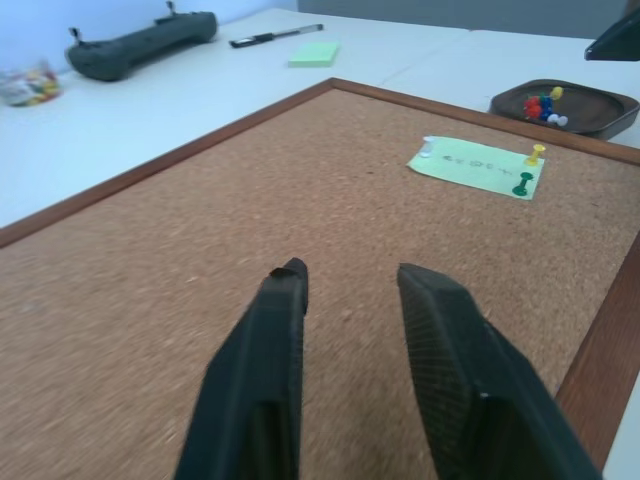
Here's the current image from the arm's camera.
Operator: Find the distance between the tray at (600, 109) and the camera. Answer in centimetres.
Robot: 30.7 centimetres
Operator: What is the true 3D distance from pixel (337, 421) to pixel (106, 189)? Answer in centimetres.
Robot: 21.7 centimetres
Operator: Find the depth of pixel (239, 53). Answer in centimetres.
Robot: 52.2 centimetres
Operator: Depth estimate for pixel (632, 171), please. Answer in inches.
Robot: 9.2 inches
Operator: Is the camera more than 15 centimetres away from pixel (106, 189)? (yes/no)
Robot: yes
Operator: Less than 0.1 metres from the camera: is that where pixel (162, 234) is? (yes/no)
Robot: no
